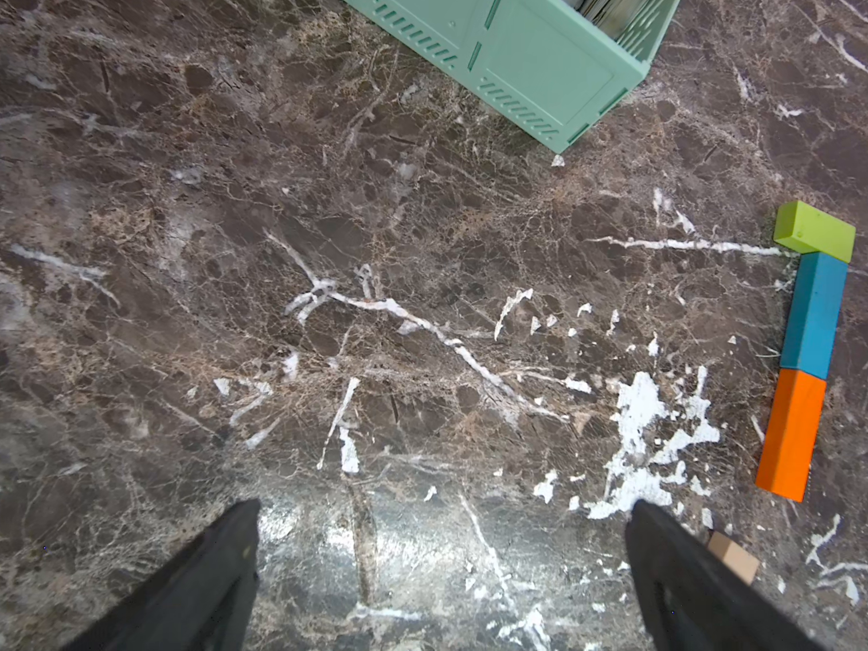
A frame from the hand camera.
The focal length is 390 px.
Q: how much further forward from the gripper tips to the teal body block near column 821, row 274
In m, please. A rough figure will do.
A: 0.22 m
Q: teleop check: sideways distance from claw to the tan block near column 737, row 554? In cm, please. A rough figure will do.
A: 22 cm right
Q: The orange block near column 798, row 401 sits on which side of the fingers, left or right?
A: right
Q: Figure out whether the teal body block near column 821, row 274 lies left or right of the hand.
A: right
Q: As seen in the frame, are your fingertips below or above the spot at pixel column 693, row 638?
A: above
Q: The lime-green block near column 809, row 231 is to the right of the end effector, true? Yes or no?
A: yes
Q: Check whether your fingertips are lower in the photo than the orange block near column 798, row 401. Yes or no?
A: yes
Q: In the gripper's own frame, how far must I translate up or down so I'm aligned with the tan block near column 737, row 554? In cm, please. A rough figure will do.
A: 19 cm down
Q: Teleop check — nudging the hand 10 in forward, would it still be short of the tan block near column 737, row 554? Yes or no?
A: no
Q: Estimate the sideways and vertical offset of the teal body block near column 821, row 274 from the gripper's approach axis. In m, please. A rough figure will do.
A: 0.30 m right; 0.03 m down
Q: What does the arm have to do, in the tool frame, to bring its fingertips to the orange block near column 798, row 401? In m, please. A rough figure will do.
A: 0.27 m right; 0.10 m down; 0.17 m forward
